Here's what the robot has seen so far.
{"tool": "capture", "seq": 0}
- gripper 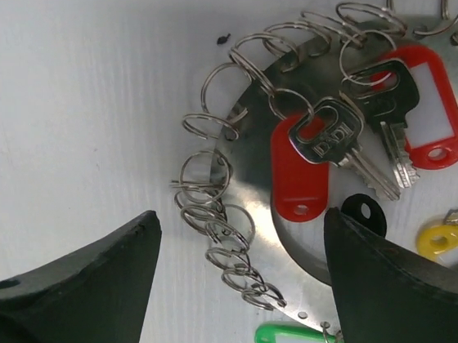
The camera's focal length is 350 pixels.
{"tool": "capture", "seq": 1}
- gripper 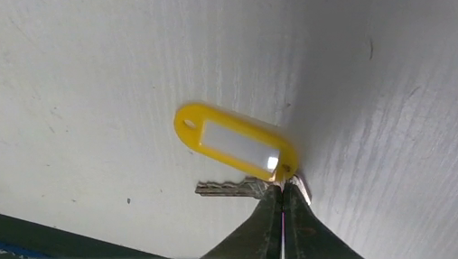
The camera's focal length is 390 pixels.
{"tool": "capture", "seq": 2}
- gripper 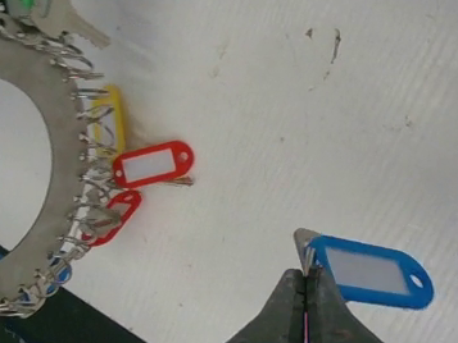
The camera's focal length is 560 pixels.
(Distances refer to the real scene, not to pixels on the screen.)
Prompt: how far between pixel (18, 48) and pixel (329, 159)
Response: ~158 millimetres

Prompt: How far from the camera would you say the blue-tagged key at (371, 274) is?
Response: ~167 millimetres

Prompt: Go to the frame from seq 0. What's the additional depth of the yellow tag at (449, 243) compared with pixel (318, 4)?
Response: ~20 millimetres

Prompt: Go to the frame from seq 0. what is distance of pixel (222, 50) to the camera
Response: ~132 millimetres

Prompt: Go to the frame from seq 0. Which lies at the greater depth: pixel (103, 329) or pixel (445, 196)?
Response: pixel (445, 196)

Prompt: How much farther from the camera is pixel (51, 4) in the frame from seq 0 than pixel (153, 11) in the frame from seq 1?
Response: 23 millimetres

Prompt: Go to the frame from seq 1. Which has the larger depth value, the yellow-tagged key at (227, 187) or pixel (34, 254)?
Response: pixel (34, 254)

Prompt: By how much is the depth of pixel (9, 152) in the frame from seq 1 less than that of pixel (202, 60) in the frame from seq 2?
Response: 120 millimetres

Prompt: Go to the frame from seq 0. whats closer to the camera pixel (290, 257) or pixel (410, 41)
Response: pixel (410, 41)

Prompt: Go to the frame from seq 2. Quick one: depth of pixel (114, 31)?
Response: ~352 millimetres

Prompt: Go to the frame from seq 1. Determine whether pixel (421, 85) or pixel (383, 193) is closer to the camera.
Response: pixel (421, 85)

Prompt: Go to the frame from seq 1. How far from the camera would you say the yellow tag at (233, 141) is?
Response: ~145 millimetres

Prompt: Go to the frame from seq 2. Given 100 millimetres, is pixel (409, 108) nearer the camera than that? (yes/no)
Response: no

